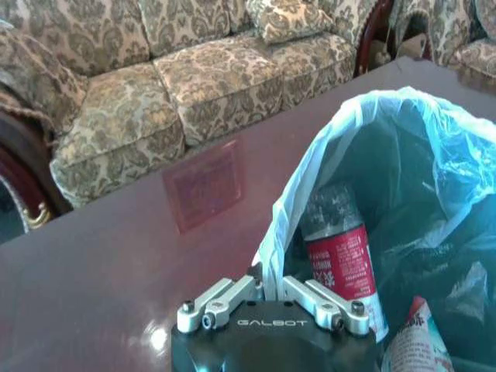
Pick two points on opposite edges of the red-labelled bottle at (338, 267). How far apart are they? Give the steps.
Actual size ≈ 5.8 cm
Edges: (313, 274), (370, 259)
Apparent size = √((370 − 313)² + (274 − 259)²) = 59 px
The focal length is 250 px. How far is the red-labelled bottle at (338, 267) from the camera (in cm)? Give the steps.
Distance from the camera = focal length × actual size / apparent size = 250 × 5.8 / 59 = 24.6 cm
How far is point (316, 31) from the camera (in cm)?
147.4
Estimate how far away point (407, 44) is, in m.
1.696
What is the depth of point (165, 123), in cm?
110.8
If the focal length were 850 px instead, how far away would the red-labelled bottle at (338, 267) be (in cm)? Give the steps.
Distance from the camera = focal length × actual size / apparent size = 850 × 5.8 / 59 = 83.6 cm
